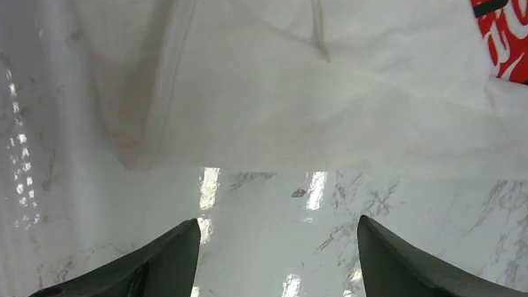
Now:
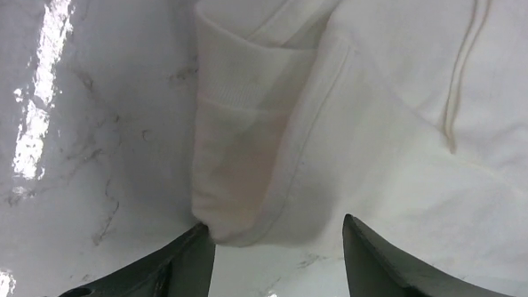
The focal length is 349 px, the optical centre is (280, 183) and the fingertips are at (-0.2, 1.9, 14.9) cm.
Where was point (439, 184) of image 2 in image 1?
[327, 93]
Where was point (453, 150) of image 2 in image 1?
[329, 61]
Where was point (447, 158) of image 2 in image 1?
[329, 69]
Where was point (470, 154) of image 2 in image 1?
[348, 62]
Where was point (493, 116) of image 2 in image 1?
[362, 27]
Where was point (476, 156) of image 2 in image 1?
[355, 64]
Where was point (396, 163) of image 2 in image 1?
[280, 80]
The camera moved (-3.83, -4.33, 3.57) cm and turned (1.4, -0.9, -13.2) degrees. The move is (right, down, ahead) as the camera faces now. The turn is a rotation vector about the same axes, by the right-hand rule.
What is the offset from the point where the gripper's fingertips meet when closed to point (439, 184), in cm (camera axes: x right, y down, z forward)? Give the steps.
Same point in image 1: (327, 93)
Lens distortion: small
With the camera's turn undone = (327, 93) rotated by (-1.4, 0.9, 13.2) degrees = (351, 115)
Disparity in x = 351 − 439 = -88 px
Pixels from centre = 351 − 280 = 71 px
Depth = (focal length × move right − pixels from centre × move ahead) / disparity = (349 × (-3.83) − 71 × 3.57) / (-88) = (-1336.67 − 253.47) / (-88) = -1590.14 / (-88) = 18.1 cm
Right of the camera = (x − centre x) × depth / focal length = (439 − 280) × 18.1 / 349 = 8.2 cm
Down from the camera = (y − centre y) × depth / focal length = (184 − 183) × 18.1 / 349 = 0.1 cm
Offset = (right, down, depth) − fingertips = (8.2, 0.1, 18.1) − (-0.2, 1.9, 14.9) = (8.4, -1.8, 3.2) cm
Would closing now pinch that exact spot? no
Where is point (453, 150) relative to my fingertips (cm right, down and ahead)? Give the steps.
Same point in image 1: (329, 61)
Lens distortion: small
With the camera's turn undone = (329, 61) rotated by (-1.4, 0.9, 13.2) degrees = (360, 85)
Disparity in x = 360 − 453 = -93 px
Pixels from centre = 360 − 280 = 80 px
Depth = (focal length × move right − pixels from centre × move ahead) / disparity = (349 × (-3.83) − 80 × 3.57) / (-93) = (-1336.67 − 285.6) / (-93) = -1622.27 / (-93) = 17.4 cm
Right of the camera = (x − centre x) × depth / focal length = (453 − 280) × 17.4 / 349 = 8.6 cm
Down from the camera = (y − centre y) × depth / focal length = (150 − 183) × 17.4 / 349 = -1.6 cm
Offset = (right, down, depth) − fingertips = (8.6, -1.6, 17.4) − (-0.2, 1.9, 14.9) = (8.8, -3.5, 2.5) cm
Would closing now pinch that exact spot? no
